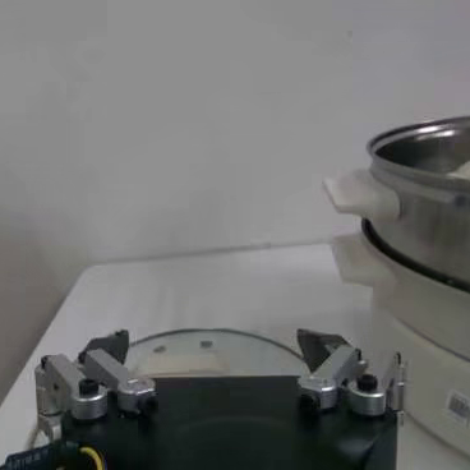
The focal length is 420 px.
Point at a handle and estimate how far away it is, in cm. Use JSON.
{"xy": [360, 196], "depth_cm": 32.1}
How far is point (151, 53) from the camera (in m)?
0.612
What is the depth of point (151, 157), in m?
0.669
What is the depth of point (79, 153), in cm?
66.9
